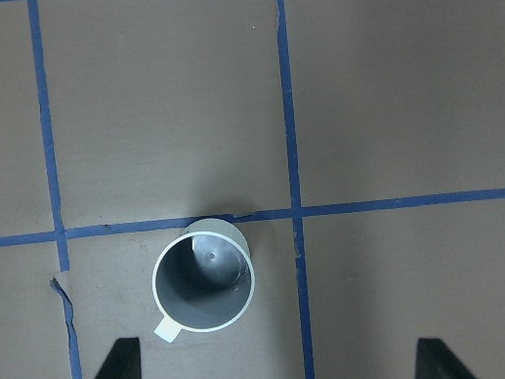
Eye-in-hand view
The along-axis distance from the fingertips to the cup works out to 293 mm.
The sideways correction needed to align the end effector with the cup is 52 mm to the left.
